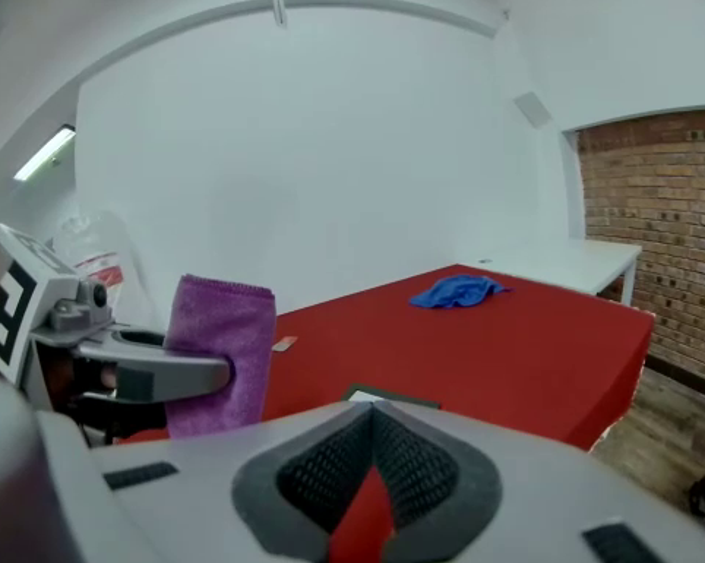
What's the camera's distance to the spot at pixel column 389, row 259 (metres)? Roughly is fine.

0.92 metres or so.

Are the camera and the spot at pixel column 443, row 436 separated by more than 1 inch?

Yep

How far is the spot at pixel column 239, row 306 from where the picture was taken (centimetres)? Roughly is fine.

I'd estimate 16 centimetres.

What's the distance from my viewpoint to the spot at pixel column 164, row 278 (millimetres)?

The spot at pixel column 164, row 278 sits about 740 millimetres away.

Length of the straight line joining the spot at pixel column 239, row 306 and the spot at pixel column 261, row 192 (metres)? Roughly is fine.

Straight line: 0.75 metres.

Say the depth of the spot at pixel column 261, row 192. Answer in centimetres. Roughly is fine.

Roughly 77 centimetres.

